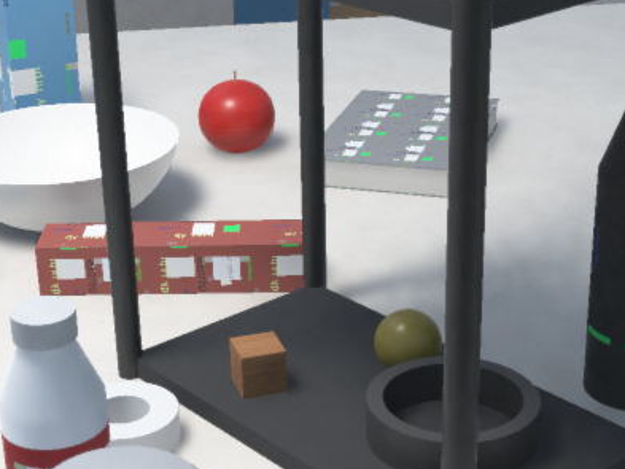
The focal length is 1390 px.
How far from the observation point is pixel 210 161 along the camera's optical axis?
121.4cm

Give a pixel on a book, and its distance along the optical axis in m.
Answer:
[393,143], 1.172 m

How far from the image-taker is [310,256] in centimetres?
93.4

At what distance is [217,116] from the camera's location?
1197mm

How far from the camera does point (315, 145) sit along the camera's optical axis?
2.963ft

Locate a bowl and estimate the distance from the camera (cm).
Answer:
[50,158], 116.7 cm

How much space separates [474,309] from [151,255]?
0.394 m

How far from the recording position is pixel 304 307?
3.003ft

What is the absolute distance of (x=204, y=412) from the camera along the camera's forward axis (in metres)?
0.809

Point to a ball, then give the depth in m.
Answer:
[407, 337], 0.806 m

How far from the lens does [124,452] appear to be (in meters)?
0.574

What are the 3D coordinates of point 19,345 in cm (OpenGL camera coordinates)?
(-13.1, -5.0, -61.6)

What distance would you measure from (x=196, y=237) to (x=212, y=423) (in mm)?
193

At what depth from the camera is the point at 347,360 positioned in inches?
33.38

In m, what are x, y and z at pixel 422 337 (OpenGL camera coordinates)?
(0.063, -0.060, -0.807)
